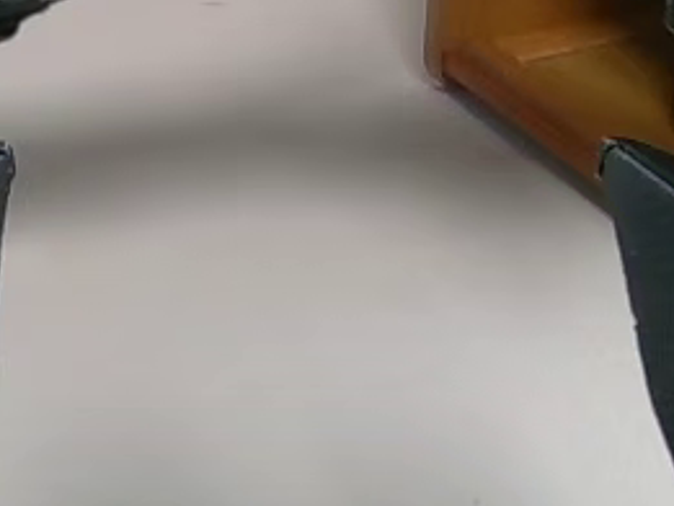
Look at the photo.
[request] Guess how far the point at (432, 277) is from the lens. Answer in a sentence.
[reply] The distance from the camera to the point at (432, 277) is 37.1cm.
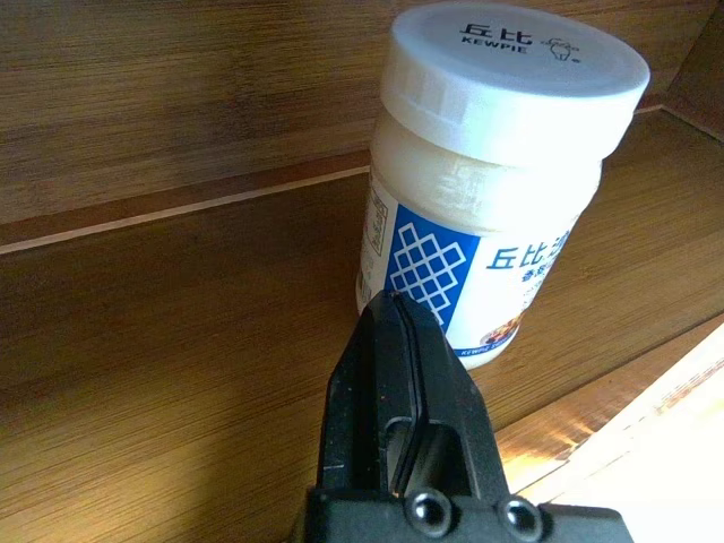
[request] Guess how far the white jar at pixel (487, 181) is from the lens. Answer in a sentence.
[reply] The distance from the camera to the white jar at pixel (487, 181) is 9.9cm.
